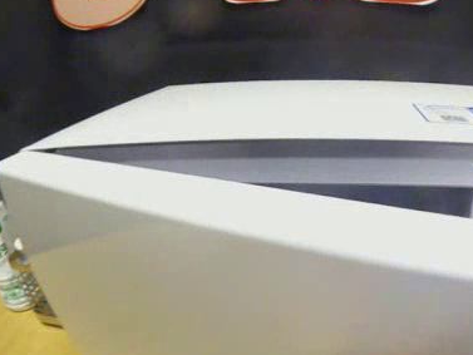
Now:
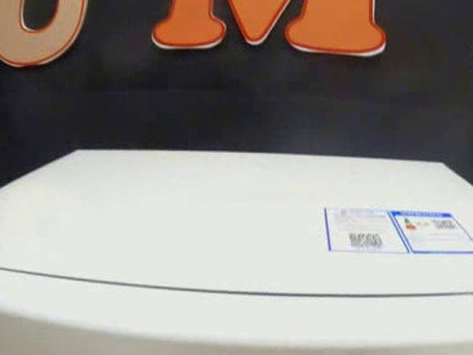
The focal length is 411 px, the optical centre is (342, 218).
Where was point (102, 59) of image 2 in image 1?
[169, 18]
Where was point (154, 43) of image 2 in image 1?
out of view
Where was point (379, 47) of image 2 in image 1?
out of view
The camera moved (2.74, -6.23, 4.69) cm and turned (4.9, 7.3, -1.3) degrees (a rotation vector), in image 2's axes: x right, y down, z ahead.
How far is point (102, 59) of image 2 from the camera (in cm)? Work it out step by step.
Match in image 1: (169, 18)
Lens distortion: too large to triangulate
Depth ≈ 52.7 cm
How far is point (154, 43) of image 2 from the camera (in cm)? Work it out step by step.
Match in image 1: out of view, so can't triangulate
Depth ≈ 52.6 cm
